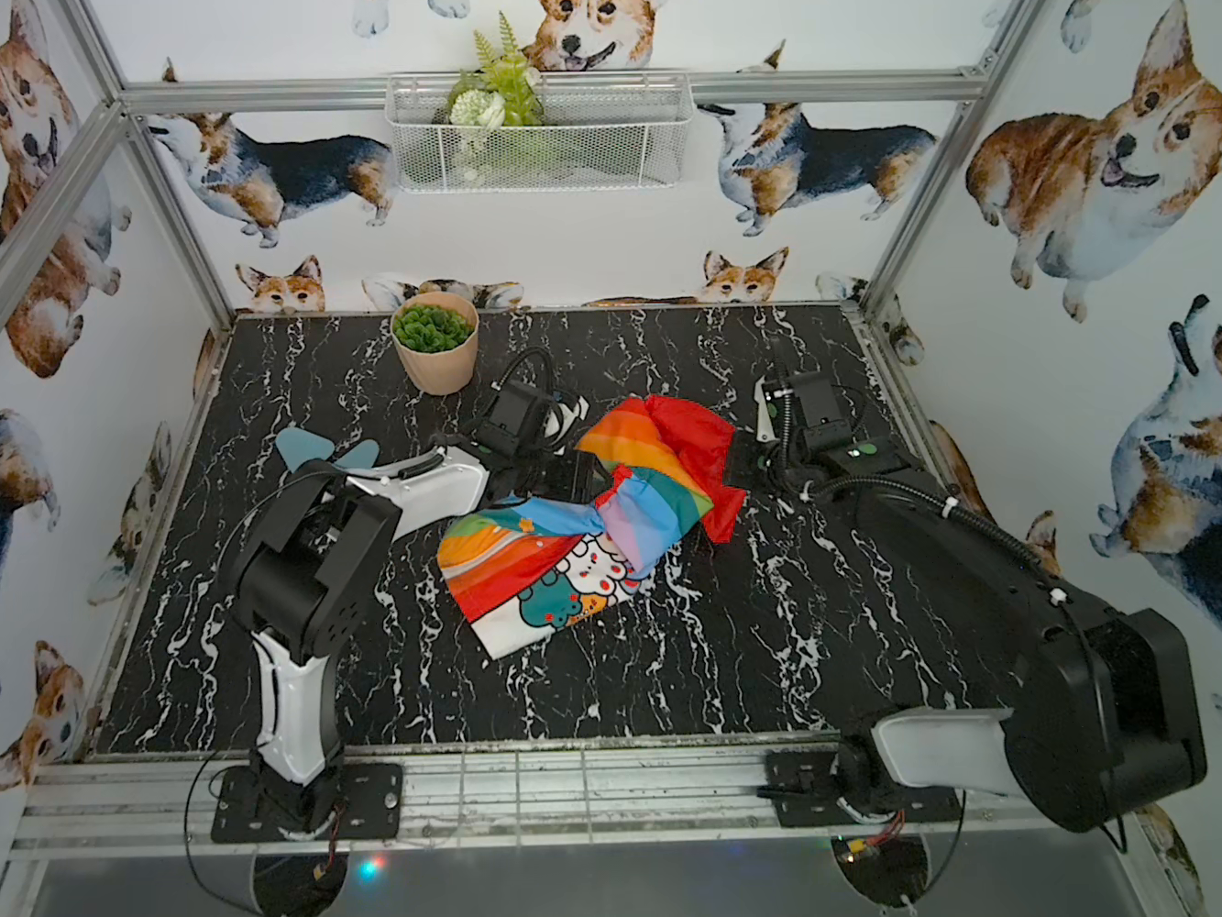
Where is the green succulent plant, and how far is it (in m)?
(423, 329), 1.040 m
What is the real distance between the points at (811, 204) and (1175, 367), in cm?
53.2
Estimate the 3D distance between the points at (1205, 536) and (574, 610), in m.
0.656
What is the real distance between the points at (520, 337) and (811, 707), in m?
0.695
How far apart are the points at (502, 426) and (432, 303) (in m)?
0.388
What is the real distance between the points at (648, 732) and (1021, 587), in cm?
46.8
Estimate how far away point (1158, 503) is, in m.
0.732
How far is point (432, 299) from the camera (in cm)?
110.5
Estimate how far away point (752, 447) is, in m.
0.787
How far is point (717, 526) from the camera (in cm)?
91.4
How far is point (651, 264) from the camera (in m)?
1.227
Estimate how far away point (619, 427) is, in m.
0.998
